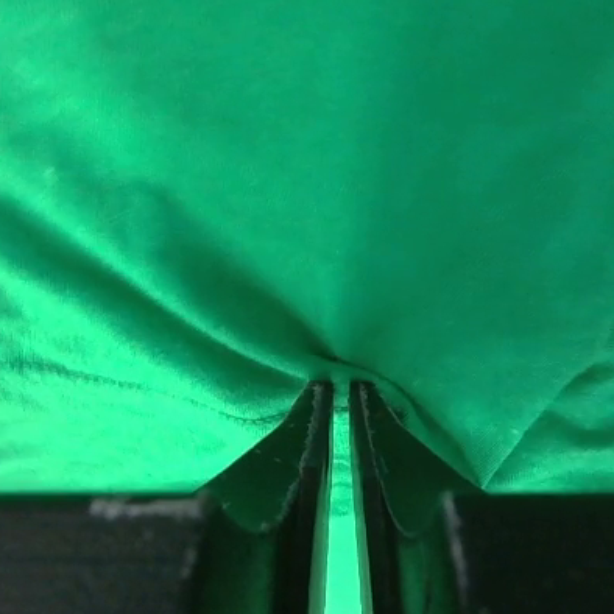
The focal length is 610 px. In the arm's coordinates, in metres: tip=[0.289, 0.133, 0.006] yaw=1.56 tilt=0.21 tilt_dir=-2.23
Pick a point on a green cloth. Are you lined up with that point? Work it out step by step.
Green cloth: at (508, 176)
Going straight down, the gripper lands at: (340, 391)
Offset right in the picture ≈ 0.030 m
Offset up in the picture ≈ 0.063 m
Picture right, in the arm's axes = (cos(yaw), sin(yaw)) = (cos(1.56), sin(1.56)) = (0.011, 1.000)
Picture up, in the arm's axes = (-sin(yaw), cos(yaw)) = (-1.000, 0.011)
Move = offset right · picture right + offset up · picture up = 0.030 · (0.011, 1.000) + 0.063 · (-1.000, 0.011) = (-0.063, 0.031) m
Goal = tip + move = (0.289, 0.133) + (-0.063, 0.031) = (0.226, 0.164) m
Distance to move = √((-0.063)² + 0.031²) = 0.070 m
Lined up (within 0.02 m)? 0.070 ≥ 0.02, so no
